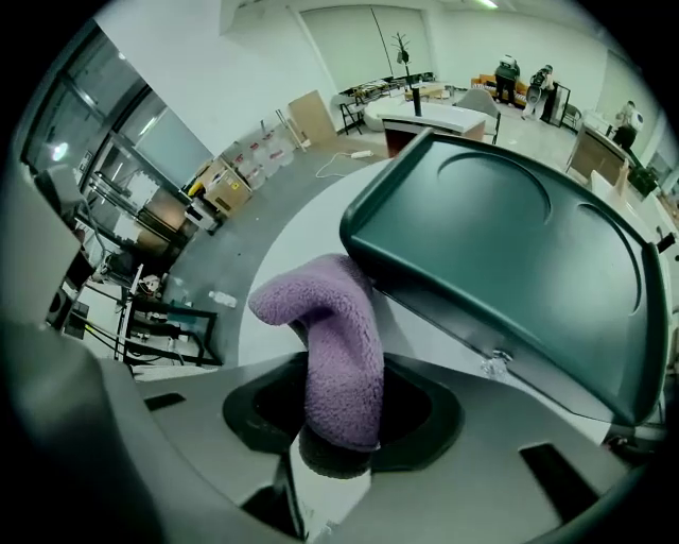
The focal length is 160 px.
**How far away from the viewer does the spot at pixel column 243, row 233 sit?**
163.2 cm

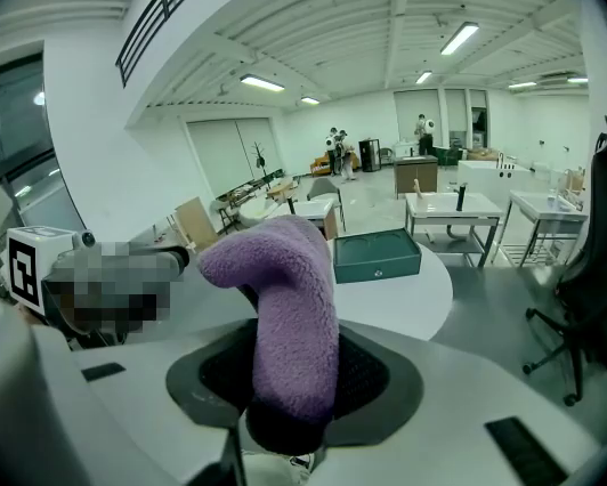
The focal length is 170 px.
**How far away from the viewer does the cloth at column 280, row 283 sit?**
8.8 cm

